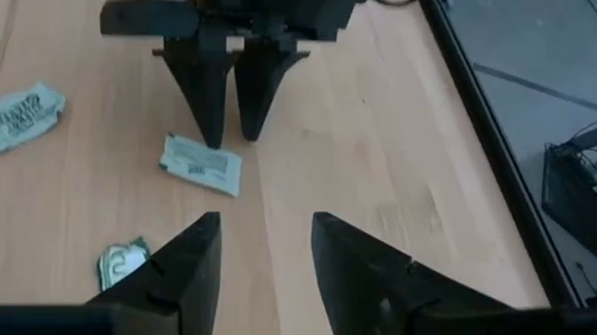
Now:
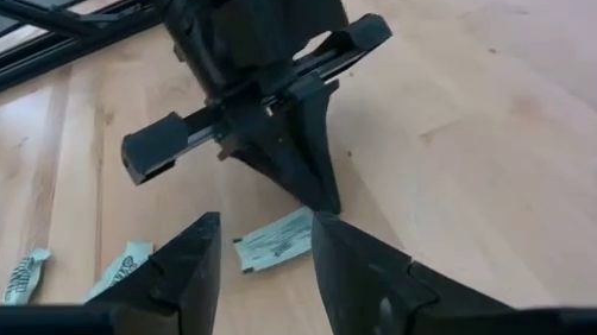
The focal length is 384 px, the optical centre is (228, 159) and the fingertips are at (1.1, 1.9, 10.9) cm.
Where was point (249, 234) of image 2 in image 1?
[179, 137]
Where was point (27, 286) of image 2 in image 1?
out of view
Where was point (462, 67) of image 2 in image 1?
[343, 99]
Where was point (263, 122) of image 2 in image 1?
[224, 51]
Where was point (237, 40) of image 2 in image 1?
out of view
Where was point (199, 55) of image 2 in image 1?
out of view
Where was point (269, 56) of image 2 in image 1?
[295, 14]
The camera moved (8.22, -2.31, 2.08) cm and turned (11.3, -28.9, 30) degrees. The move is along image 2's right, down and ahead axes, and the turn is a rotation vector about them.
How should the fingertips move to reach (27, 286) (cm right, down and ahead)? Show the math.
Match in image 1: out of view, so can't triangulate
Estimated depth ≈ 26.7 cm
Right of the camera = (x - centre x) * depth / focal length = (27 - 228) * 26.7 / 384 = -14.0 cm
Down from the camera = (y - centre y) * depth / focal length = (286 - 159) * 26.7 / 384 = 8.8 cm
From the fingertips = (right, down, depth) - fingertips = (-14.0, 8.8, 26.7) - (1.1, 1.9, 10.9) = (-15.1, 6.9, 15.8) cm
Is that point where the fingertips would close? no
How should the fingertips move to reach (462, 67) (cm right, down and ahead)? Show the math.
Match in image 1: (343, 99)
Lens distortion: small
Corrected for the turn = (343, 99) rotated by (-11.3, 28.9, -30) degrees = (553, 43)
Parallax in x = 553 - 462 = 91 px
Pixels from centre = 553 - 228 = 325 px
Depth = (focal length * move right - pixels from centre * move ahead) / parallax = (384 * 8.22 - 325 * 2.08) / 91 = (3156.48 - 676) / 91 = 2480.48 / 91 = 27.3 cm
Right of the camera ≈ 16.8 cm
Down from the camera ≈ -6.7 cm
From the fingertips = (right, down, depth) - fingertips = (16.8, -6.7, 27.3) - (1.1, 1.9, 10.9) = (15.7, -8.6, 16.4) cm
Is that point where the fingertips would close? no
